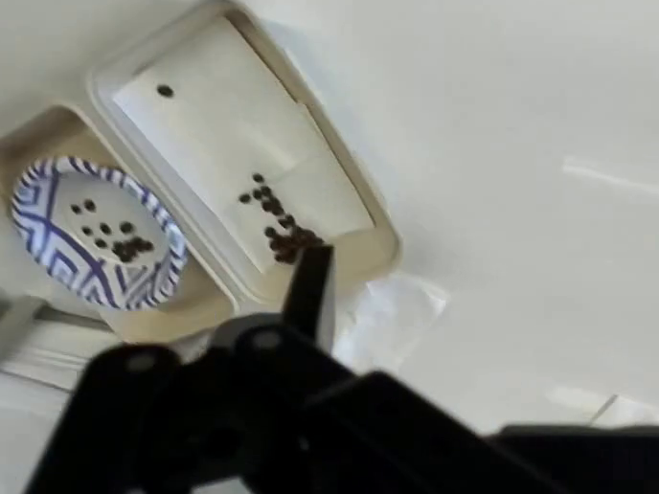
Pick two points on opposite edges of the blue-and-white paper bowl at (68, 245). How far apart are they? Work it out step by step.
True size ~ 14.5 cm
Edge pixels: (19, 178), (178, 285)
Size in the image = sqrt((178 - 19)**2 + (285 - 178)**2) = 192 px
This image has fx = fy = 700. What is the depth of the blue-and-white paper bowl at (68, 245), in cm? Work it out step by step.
Depth = focal length * true size / size in the image = 700 * 14.5 / 192 = 52.9 cm
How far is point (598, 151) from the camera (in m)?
0.50
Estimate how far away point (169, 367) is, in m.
0.11
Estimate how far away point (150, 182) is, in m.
0.53
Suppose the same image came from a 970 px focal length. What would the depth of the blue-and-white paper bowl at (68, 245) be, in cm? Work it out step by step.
Depth = focal length * true size / size in the image = 970 * 14.5 / 192 = 73.3 cm
